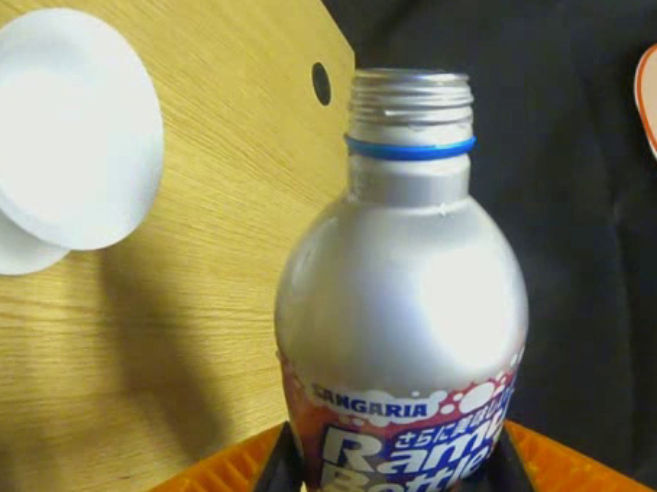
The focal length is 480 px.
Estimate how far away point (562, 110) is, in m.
0.485
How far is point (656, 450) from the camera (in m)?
0.452
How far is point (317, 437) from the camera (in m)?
0.111
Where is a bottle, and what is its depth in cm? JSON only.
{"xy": [401, 295], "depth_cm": 9.1}
